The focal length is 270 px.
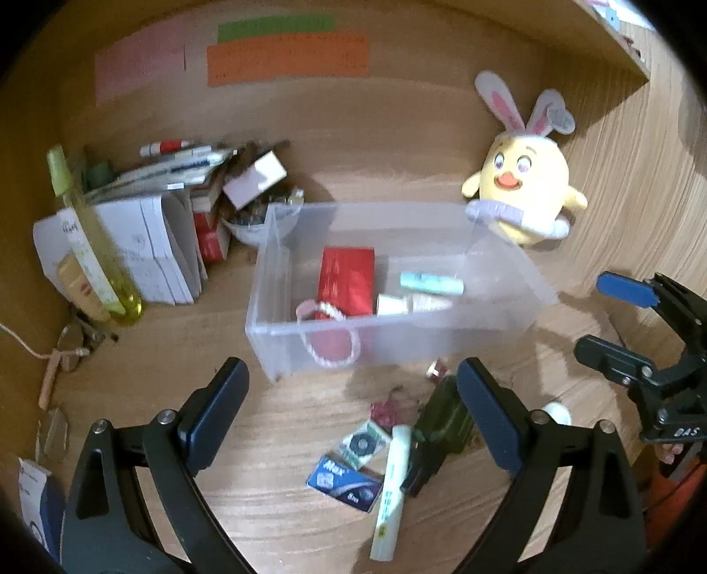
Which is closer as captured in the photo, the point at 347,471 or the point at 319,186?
the point at 347,471

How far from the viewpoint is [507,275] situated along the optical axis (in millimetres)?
267

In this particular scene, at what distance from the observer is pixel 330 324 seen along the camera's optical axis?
171mm

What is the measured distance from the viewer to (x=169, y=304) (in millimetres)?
266

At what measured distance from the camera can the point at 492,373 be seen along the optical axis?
22.5cm

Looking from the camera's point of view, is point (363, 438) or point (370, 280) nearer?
point (363, 438)

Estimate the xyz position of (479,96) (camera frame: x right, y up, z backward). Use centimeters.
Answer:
(19.9, 29.8, -31.7)

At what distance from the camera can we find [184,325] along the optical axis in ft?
0.815

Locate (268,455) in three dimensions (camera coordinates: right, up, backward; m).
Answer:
(-0.064, -0.129, -0.169)

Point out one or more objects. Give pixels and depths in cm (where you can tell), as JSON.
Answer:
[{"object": "blue Max staple box", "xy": [345, 484], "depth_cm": 15.2}, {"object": "bead bracelet", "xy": [329, 336]}, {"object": "yellow-green bottle", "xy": [89, 247]}, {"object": "red packet", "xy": [347, 281], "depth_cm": 27.2}, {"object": "mint tube", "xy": [431, 283], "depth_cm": 28.4}, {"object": "dark green bottle", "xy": [442, 424], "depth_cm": 16.1}]

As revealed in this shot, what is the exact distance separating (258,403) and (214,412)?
14.2 centimetres

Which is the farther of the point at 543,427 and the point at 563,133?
the point at 563,133

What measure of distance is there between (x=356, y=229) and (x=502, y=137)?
0.902 feet

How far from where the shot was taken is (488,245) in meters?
0.301

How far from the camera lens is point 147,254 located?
0.213 meters

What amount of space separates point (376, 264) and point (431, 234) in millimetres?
80

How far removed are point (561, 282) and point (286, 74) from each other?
1.584 ft

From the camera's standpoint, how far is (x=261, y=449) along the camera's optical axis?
0.172 m
